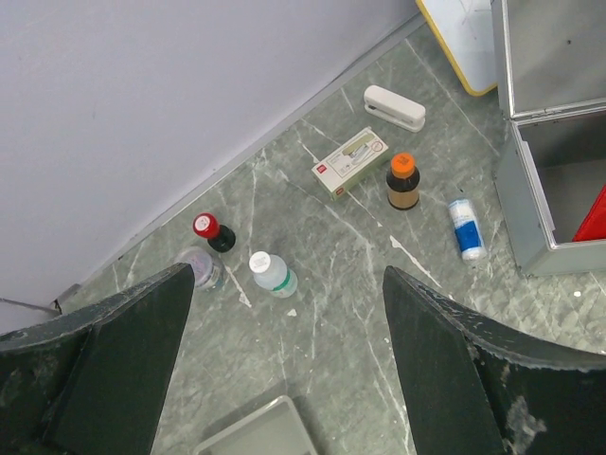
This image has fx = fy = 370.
1. Is the spot at pixel (174, 217) more than 40 cm from where the picture was taken?
yep
2. Compute the depth of the spot at pixel (155, 209) in camera coordinates. Use centimeters.
65.0 cm
3. depth from camera for the spot at pixel (97, 118)
Use centimeters.
47.8 cm
4. need distance the spot at pixel (110, 336) to the spot at pixel (548, 184)
Use centimeters.
57.5 cm
5. Find the distance between the spot at pixel (110, 336) and the camera. Use centimeters.
9.2 cm
